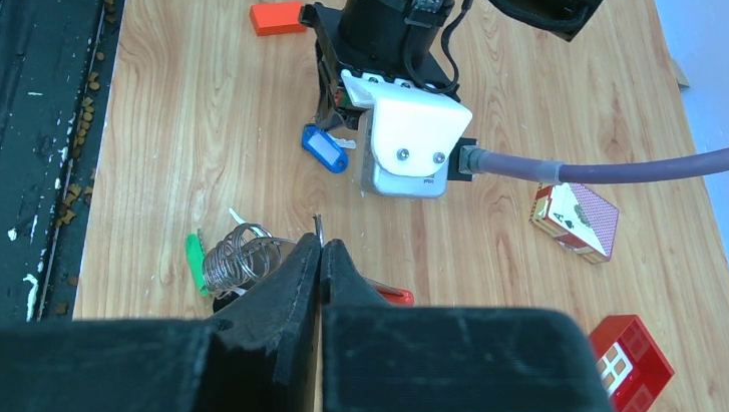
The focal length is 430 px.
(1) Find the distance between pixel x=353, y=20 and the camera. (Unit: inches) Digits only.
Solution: 9.3
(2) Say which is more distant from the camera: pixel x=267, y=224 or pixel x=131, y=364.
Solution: pixel x=267, y=224
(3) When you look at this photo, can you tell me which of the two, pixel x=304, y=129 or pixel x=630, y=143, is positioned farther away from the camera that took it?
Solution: pixel x=630, y=143
